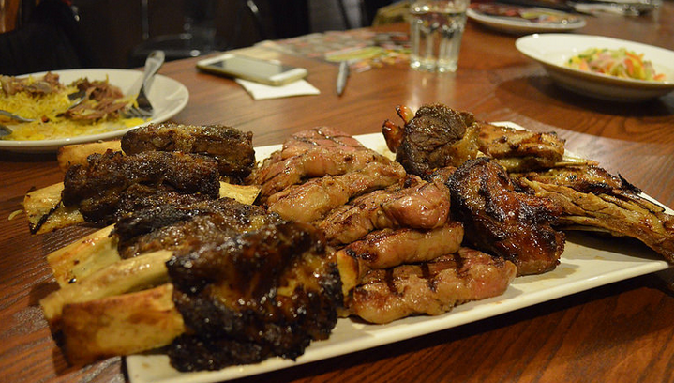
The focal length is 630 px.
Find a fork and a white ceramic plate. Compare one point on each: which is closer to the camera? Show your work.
Fork: at (145, 86), depth ≈ 71.8 cm
White ceramic plate: at (525, 23), depth ≈ 108.8 cm
Compare the depths: 71.8 < 108.8
Answer: fork
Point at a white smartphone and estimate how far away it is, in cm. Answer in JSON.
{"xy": [252, 68], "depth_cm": 84.6}
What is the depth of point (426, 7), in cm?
88.6
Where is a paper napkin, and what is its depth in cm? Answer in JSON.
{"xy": [277, 90], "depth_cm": 80.4}
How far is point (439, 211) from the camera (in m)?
0.45
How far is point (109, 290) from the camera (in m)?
0.40
